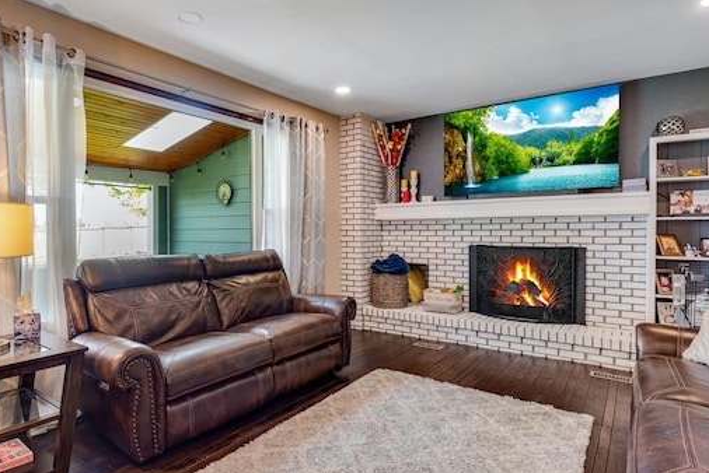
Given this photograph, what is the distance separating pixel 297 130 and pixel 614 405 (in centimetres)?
331

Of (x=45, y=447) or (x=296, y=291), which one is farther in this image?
(x=296, y=291)

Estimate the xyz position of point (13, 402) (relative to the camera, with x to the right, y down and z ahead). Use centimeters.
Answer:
(-165, 80, 198)

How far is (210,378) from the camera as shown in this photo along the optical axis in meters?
2.18

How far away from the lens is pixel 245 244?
524 centimetres

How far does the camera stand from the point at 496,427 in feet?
7.74

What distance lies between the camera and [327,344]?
9.99ft

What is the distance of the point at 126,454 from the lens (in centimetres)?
199

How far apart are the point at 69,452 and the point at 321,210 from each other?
3.00 m

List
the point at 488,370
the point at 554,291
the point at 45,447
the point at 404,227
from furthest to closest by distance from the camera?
1. the point at 404,227
2. the point at 554,291
3. the point at 488,370
4. the point at 45,447

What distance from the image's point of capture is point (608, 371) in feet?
11.1

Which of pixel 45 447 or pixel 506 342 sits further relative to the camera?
pixel 506 342

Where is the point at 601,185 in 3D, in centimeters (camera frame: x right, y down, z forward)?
(214, -44, 378)

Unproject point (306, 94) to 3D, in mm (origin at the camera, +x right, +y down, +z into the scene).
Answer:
(-455, -1321, 4018)

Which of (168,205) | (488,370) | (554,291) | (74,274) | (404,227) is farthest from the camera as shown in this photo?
(168,205)

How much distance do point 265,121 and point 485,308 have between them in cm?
278

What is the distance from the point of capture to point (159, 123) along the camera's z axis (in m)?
4.71

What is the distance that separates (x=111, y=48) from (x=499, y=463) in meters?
3.32

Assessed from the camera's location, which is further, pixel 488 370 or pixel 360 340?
pixel 360 340

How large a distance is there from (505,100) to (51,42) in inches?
145

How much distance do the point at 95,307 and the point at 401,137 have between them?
3566 mm

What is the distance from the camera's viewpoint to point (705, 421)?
1462mm

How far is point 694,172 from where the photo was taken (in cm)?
342
